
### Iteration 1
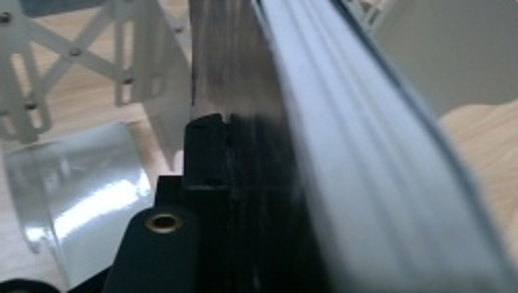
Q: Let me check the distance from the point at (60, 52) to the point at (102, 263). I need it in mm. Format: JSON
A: {"value_mm": 161}
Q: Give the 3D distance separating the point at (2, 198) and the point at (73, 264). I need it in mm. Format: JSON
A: {"value_mm": 80}
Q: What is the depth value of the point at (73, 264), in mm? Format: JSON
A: {"value_mm": 326}

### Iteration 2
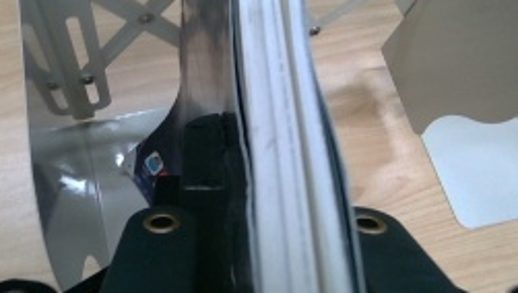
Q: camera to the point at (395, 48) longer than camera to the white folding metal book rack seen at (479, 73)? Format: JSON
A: {"value": true}
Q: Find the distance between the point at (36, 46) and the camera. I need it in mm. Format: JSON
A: {"value_mm": 194}
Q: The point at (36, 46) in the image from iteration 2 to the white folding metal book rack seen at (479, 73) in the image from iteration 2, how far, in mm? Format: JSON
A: {"value_mm": 238}
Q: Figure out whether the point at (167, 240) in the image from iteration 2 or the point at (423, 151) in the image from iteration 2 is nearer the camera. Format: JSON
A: {"value": "point at (167, 240) in the image from iteration 2"}
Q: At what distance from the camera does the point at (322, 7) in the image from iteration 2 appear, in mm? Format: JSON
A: {"value_mm": 395}
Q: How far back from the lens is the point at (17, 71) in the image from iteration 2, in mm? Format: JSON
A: {"value_mm": 318}
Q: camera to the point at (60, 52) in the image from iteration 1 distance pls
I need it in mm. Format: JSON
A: {"value_mm": 291}
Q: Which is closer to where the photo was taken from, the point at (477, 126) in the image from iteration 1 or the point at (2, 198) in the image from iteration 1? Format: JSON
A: {"value": "point at (2, 198) in the image from iteration 1"}
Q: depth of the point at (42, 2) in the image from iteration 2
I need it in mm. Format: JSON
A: {"value_mm": 192}
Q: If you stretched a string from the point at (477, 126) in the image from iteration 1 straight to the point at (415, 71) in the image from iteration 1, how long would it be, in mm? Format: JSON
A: {"value_mm": 125}
